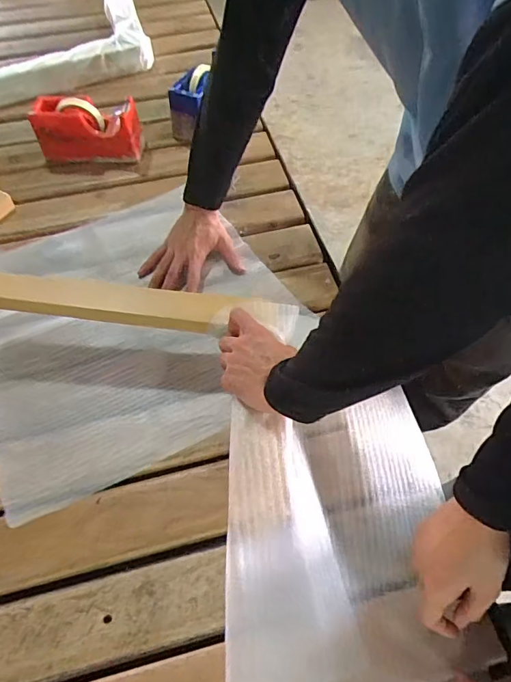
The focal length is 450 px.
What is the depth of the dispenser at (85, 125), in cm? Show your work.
Edges: (31, 128), (141, 128)
Actual size ≈ 21.7 cm
Size in pixels = 141 - 31 = 110 px
Distance from the camera = focal length * actual size / size in pixels = 450 * 21.7 / 110 = 88.8 cm
